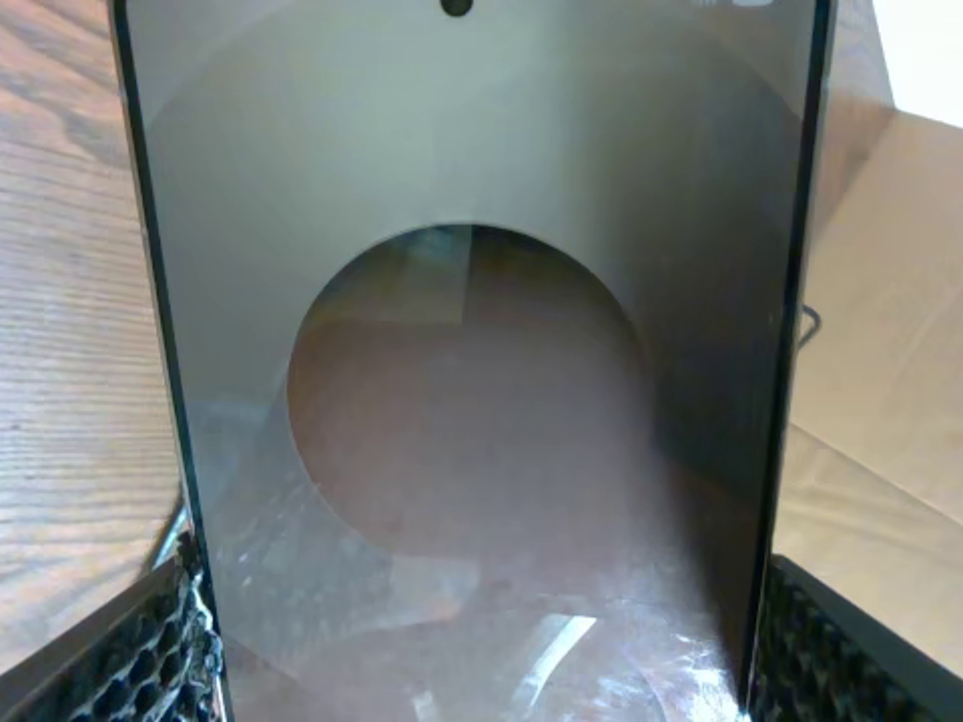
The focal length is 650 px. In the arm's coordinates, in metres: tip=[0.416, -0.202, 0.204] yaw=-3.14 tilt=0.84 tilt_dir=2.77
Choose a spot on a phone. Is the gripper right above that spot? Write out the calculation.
Phone: at (476, 402)
Where the gripper would land: (491, 592)
Gap right in the picture ≈ 0.007 m (measured parallel to the ground, though from here the point appears left of the landing spot)
Gap up in the picture ≈ 0.028 m
Picture right, in the arm's axes = (cos(yaw), sin(yaw)) = (cos(-3.14), sin(-3.14)) = (-1.000, -0.002)
Picture up, in the arm's axes = (-sin(yaw), cos(yaw)) = (0.002, -1.000)
Move = gap right * picture right + gap up * picture up = 0.007 * (-1.000, -0.002) + 0.028 * (0.002, -1.000) = (-0.007, -0.028) m
Goal = tip + move = (0.416, -0.202) + (-0.007, -0.028) = (0.409, -0.230) m
Length of the move = sqrt((-0.007)^2 + (-0.028)^2) = 0.029 m
Lined up (within 0.02 m)? 0.029 >= 0.02, so no
